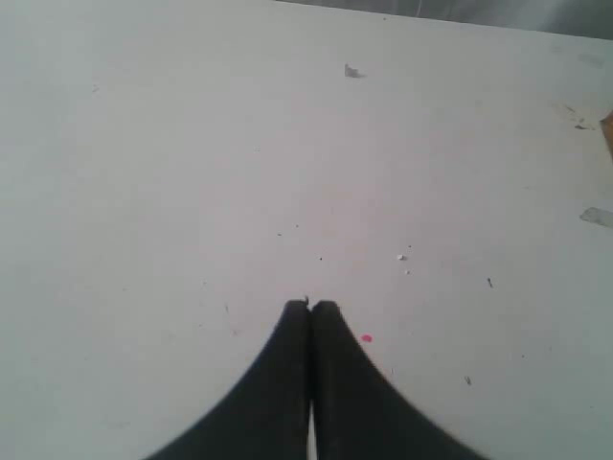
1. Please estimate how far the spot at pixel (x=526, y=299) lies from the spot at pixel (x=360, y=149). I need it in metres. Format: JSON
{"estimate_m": 0.177}
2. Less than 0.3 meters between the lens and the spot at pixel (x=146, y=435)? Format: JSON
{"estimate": true}
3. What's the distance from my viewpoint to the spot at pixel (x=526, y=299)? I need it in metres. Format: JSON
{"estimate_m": 0.294}
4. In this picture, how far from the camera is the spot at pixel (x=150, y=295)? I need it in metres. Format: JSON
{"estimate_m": 0.275}
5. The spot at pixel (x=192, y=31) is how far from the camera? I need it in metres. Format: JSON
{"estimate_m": 0.562}
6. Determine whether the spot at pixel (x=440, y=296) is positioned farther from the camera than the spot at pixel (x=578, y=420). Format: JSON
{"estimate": true}
